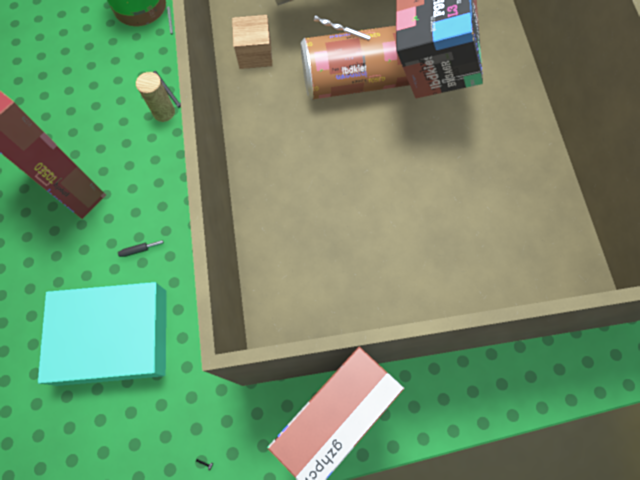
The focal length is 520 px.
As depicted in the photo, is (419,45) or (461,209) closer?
(419,45)

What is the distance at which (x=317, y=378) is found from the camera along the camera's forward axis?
1.665 ft

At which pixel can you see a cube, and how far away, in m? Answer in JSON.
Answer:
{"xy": [252, 41], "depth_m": 0.589}

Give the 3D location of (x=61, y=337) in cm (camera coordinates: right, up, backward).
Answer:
(-24.5, -9.2, -48.8)

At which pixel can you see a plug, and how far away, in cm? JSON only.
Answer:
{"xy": [137, 248], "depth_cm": 54.5}

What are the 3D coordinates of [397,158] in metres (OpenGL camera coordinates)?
(0.088, 0.092, -0.582)

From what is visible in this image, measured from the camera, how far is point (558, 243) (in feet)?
1.79

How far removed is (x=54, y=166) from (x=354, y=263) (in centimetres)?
30.6

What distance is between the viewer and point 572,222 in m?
0.55

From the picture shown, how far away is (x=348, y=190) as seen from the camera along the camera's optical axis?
22.45 inches

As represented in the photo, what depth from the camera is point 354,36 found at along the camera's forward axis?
56.0 cm

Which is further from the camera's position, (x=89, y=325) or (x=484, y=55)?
(x=484, y=55)

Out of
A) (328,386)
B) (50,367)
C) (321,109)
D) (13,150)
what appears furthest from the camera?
(321,109)

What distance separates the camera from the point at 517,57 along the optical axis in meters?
0.62

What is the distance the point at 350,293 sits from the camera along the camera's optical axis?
0.53 meters

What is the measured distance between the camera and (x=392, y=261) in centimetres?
54.3

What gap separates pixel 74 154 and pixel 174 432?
0.33m

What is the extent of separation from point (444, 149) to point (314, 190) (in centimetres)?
15.6

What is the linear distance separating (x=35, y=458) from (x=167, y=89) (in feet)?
1.37
